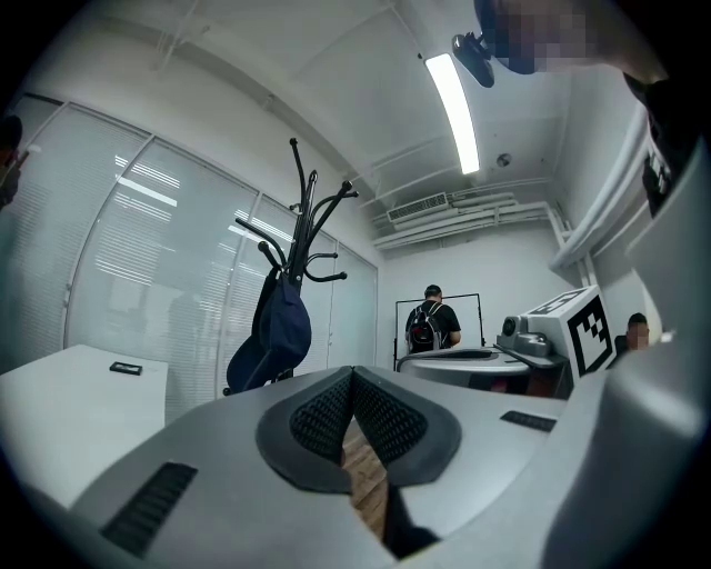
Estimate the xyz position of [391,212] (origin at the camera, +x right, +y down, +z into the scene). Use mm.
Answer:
(519, -1014, 2226)

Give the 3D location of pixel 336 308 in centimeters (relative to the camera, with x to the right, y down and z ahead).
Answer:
(-21.7, 27.6, 193.2)

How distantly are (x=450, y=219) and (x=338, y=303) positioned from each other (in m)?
1.849

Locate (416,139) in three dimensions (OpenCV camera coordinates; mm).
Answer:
(694, -1649, 1487)

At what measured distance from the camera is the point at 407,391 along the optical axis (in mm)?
71

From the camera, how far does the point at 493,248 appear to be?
2004mm

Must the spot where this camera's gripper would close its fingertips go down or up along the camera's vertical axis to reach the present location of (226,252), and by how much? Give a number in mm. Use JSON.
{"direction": "up", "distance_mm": 280}

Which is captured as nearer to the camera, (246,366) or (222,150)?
(246,366)

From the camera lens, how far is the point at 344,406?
91 mm

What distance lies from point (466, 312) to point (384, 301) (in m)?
1.268

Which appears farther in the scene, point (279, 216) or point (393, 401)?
point (279, 216)

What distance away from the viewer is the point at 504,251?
6.220 feet

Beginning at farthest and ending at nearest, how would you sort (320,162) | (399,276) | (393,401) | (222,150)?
1. (399,276)
2. (320,162)
3. (222,150)
4. (393,401)

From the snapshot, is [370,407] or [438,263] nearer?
[370,407]

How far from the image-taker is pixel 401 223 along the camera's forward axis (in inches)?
91.77

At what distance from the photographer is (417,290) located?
2542 mm

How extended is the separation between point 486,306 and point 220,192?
3.056 metres

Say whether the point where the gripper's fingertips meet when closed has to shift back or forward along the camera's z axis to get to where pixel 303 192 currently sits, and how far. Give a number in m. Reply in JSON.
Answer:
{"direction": "forward", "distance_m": 0.331}

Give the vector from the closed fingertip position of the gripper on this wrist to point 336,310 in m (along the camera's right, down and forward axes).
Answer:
(-0.225, 0.249, 1.820)

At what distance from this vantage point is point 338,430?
0.079m

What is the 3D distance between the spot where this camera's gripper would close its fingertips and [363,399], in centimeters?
2.6

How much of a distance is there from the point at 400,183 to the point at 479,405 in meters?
2.668

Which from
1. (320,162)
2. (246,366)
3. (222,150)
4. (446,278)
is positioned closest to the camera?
(246,366)

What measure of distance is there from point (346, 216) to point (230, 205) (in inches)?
57.10

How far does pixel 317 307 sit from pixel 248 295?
73.1 cm

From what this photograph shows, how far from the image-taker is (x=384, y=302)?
109.47 inches

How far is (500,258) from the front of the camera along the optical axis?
1.918m
